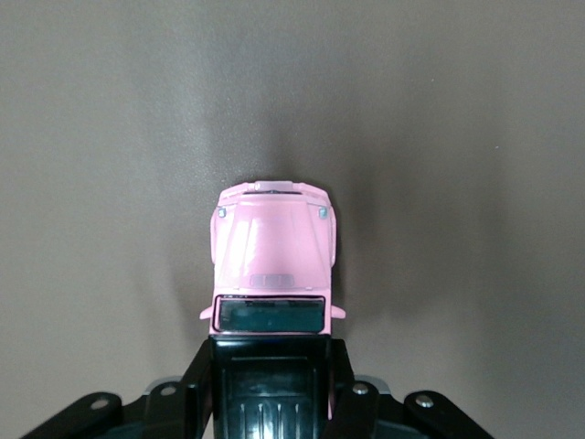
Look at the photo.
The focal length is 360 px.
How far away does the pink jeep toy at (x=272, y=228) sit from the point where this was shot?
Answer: about 132 millimetres
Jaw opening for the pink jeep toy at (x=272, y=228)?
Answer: about 47 millimetres
